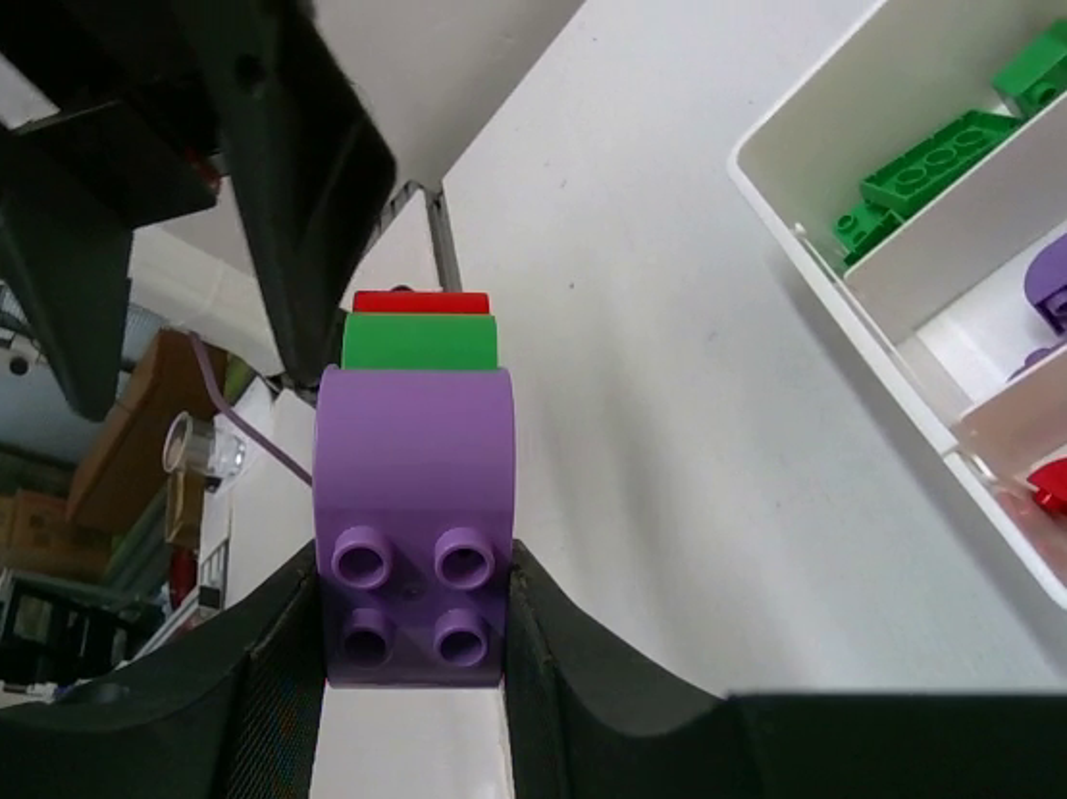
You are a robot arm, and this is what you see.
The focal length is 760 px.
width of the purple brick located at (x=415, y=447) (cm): 3
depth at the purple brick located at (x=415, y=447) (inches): 5
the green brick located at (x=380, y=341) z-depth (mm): 153
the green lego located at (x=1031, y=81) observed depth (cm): 32
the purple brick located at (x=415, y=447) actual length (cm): 5
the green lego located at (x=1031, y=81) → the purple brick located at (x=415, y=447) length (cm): 37
